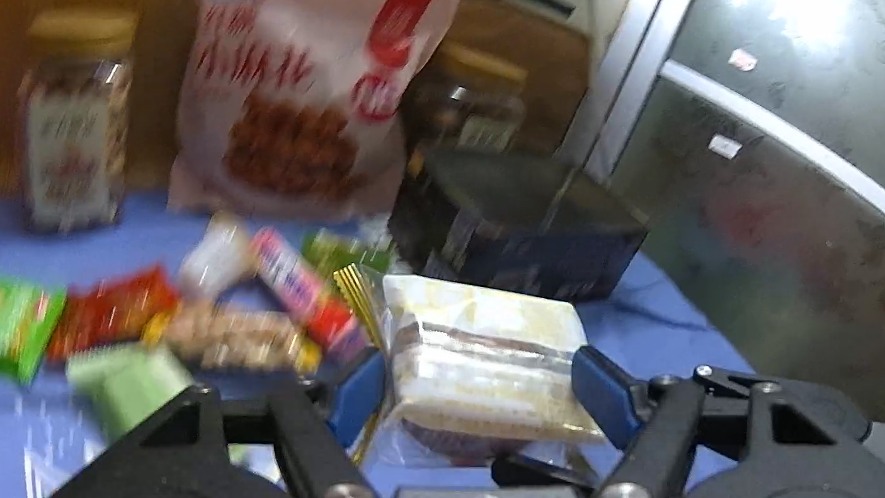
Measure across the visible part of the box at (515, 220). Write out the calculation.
Physical size: about 22.3 cm
Edges: (396, 199), (641, 244)
Apparent size = sqrt((641 - 396)^2 + (244 - 199)^2) = 249 px
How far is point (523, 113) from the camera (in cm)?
45.5
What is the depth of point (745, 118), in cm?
51.6
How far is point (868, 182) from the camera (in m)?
0.405
